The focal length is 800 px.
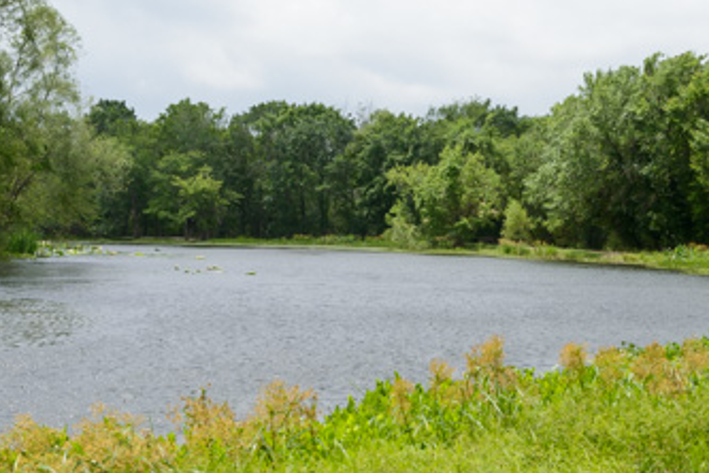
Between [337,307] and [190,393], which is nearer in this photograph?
[190,393]

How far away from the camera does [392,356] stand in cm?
1497

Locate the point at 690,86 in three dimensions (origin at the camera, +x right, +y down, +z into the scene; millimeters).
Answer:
(22603, -10027, 53374)

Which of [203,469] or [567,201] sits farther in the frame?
[567,201]

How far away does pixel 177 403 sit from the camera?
36.3ft

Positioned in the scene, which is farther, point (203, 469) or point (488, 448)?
point (488, 448)

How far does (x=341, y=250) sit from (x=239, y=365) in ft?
211

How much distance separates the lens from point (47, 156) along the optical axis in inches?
1994

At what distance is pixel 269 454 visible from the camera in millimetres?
5406

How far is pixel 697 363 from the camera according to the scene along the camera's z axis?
810 cm

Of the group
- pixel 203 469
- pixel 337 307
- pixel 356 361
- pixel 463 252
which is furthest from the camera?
pixel 463 252

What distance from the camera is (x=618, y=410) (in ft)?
22.9

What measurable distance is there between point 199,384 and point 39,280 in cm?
2372

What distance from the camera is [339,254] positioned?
2703 inches

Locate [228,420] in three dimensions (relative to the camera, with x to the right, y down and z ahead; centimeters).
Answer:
(-83, 123, 527)

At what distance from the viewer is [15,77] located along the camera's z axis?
47.6m

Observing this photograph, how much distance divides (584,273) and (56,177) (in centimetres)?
3294

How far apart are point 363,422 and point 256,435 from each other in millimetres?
1603

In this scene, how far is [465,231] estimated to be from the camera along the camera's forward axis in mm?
72357

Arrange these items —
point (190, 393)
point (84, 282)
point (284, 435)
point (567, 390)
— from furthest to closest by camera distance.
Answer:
point (84, 282) → point (190, 393) → point (567, 390) → point (284, 435)

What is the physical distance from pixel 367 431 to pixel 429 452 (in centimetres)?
88

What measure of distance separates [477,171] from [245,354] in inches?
2282

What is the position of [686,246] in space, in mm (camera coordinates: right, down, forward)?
(22454, 657, 52919)
